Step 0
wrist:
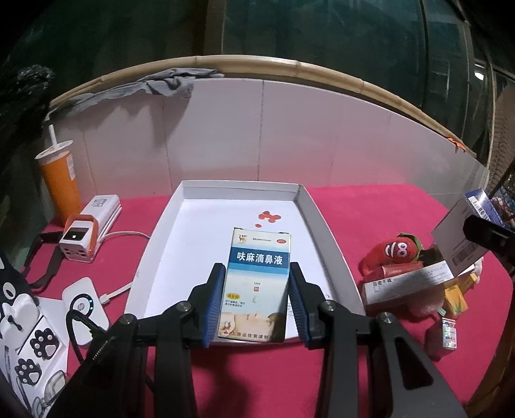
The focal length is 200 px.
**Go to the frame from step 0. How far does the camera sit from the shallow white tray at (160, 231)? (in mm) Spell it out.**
two hundred seventy millimetres

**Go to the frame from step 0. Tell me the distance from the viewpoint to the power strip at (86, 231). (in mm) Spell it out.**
two hundred twenty-six millimetres

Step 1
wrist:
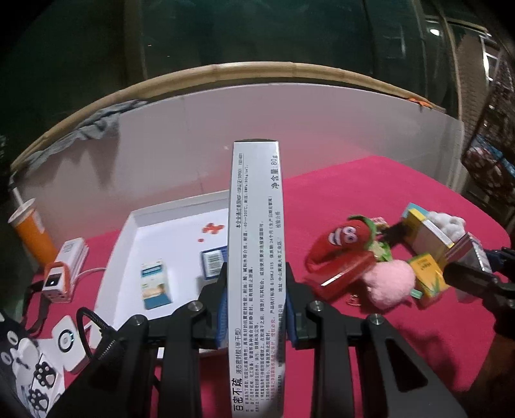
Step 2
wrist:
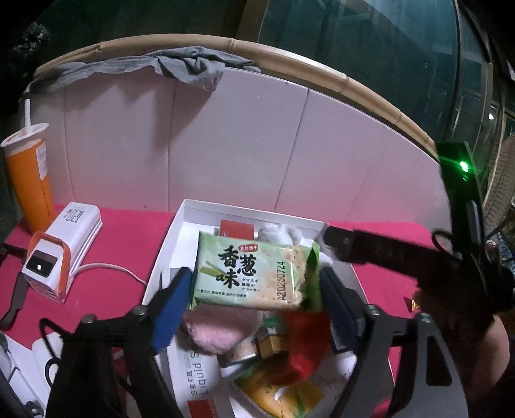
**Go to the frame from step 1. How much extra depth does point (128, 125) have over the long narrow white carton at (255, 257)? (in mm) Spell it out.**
two hundred seven millimetres

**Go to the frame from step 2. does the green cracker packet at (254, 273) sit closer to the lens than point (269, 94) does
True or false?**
true

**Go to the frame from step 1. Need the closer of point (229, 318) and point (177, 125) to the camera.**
point (229, 318)

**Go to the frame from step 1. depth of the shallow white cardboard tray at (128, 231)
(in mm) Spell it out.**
three hundred thirty-five millimetres

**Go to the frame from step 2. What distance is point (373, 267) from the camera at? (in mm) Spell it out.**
three hundred twenty-five millimetres

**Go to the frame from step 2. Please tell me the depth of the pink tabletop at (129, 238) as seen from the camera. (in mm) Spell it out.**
two hundred fifty millimetres

